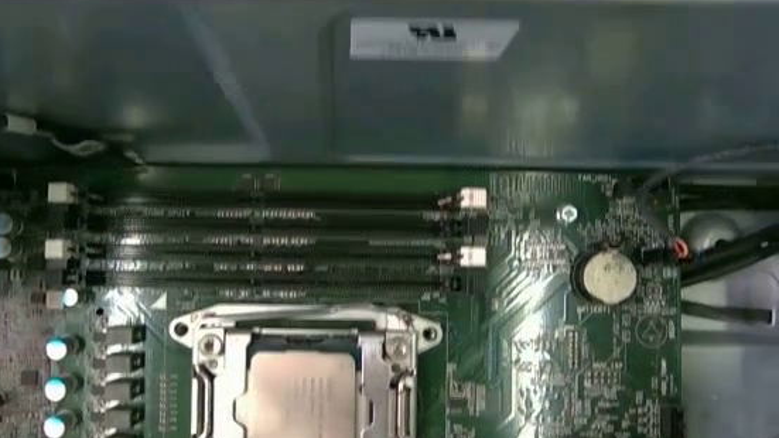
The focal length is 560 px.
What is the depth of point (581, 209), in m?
0.214
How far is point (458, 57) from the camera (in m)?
0.112
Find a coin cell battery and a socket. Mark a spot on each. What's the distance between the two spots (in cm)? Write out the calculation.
Coin cell battery: at (605, 276), depth ≈ 20.7 cm
Socket: at (306, 401), depth ≈ 20.4 cm
Offset in the image plane ≈ 12.0 cm
Depth offset = 20.7 − 20.4 = 0.3 cm
Total distance = √(offset in the image plane² + depth offset²) = √(12.0² + 0.3²) = 12.0 cm
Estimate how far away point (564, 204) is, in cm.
21.4
